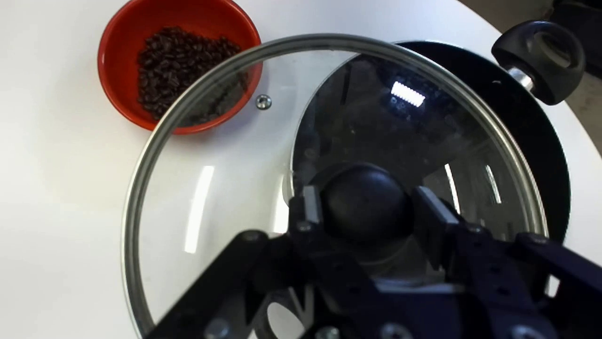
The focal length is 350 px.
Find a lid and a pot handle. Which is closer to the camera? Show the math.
Lid: at (373, 106), depth ≈ 23.0 cm
Pot handle: at (538, 48), depth ≈ 32.2 cm
Compare the depths: 23.0 < 32.2
Closer to the camera: lid
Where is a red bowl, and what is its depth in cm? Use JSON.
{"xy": [212, 18], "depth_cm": 39.0}
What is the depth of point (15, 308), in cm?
34.9
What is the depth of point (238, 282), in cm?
9.8
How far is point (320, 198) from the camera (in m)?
0.165
